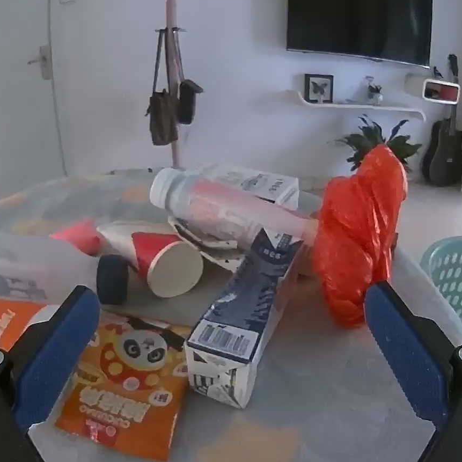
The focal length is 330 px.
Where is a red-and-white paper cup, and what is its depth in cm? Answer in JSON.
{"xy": [164, 264], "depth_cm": 25.0}
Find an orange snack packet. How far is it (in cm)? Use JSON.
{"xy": [126, 382], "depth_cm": 18.2}
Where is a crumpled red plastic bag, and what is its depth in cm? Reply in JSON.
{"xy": [360, 237], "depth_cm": 22.2}
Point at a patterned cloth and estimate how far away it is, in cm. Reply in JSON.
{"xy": [261, 447], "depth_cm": 15.3}
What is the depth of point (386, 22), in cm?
171.5
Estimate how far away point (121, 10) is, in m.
1.520
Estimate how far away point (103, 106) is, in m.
1.734
